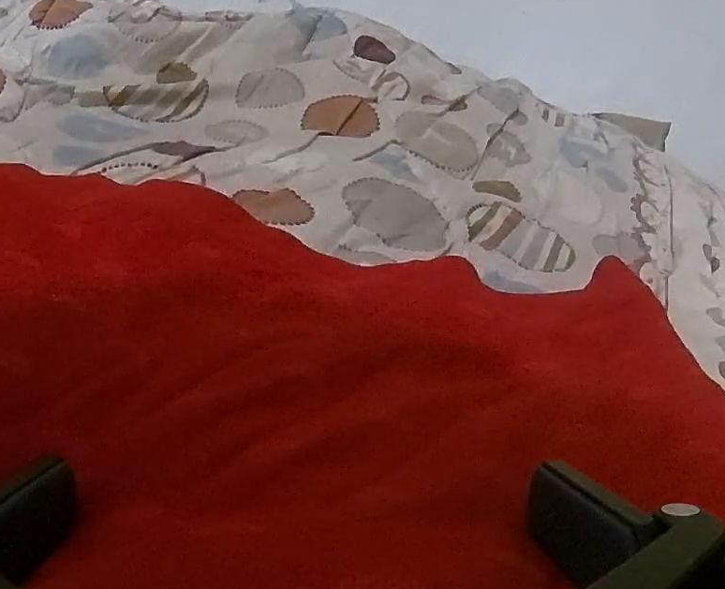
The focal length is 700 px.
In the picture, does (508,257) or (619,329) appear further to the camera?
(508,257)

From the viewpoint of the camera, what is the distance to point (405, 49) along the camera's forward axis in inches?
27.56

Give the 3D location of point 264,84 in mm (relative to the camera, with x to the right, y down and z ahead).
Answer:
(-80, -175, 563)

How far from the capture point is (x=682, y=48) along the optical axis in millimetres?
1308

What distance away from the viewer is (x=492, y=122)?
61.1cm

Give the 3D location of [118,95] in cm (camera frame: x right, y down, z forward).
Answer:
(-19.3, -16.0, 52.1)

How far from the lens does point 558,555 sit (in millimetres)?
119

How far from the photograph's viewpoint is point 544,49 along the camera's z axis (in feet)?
4.49

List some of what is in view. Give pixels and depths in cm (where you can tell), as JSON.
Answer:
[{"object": "red cloth", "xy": [154, 350]}, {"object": "patterned bedspread", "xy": [107, 60], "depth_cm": 55.5}]

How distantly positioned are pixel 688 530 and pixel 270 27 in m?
0.62

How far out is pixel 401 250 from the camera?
0.40 metres

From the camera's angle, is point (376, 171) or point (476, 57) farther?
point (476, 57)

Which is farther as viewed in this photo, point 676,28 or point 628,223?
point 676,28

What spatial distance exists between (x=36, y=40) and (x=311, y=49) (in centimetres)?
25.1

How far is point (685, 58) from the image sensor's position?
131.5 centimetres

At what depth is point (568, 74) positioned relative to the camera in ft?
4.51

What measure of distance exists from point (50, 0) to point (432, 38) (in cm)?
96.6

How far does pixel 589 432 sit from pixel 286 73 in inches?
19.11
